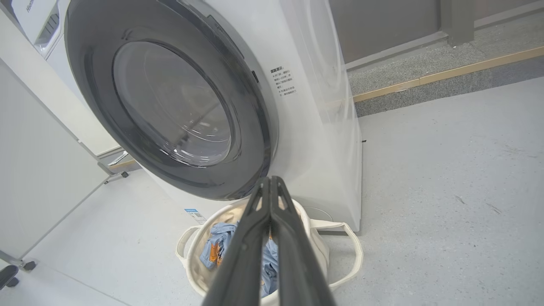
point (439, 171) distance to camera (inches): 23
distant one of point (327, 188), point (423, 144): point (423, 144)
point (46, 225) farther than point (303, 137) by (inches): 44
camera depth of point (211, 51) (inches): 12
